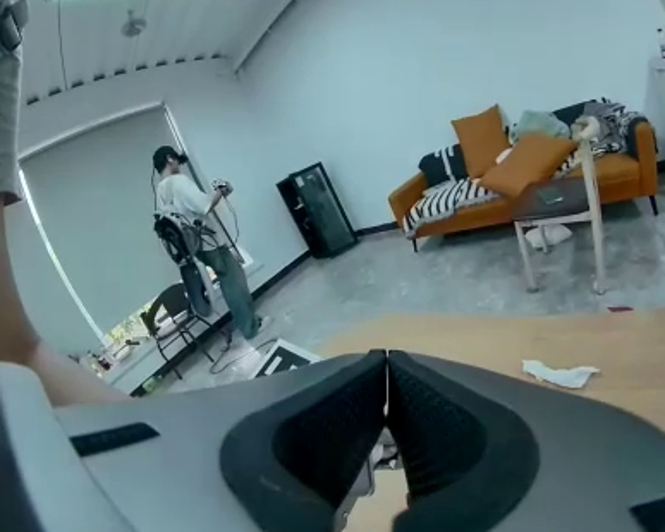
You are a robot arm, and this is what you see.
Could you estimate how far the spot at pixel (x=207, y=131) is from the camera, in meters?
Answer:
2.719 m from the camera.
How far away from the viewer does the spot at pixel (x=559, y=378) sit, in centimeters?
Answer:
Depth: 29.8 cm.
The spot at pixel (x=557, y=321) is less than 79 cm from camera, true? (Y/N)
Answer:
Y
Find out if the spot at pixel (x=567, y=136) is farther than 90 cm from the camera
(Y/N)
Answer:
Y
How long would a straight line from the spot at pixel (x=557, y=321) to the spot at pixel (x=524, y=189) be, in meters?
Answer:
About 0.918 m apart.
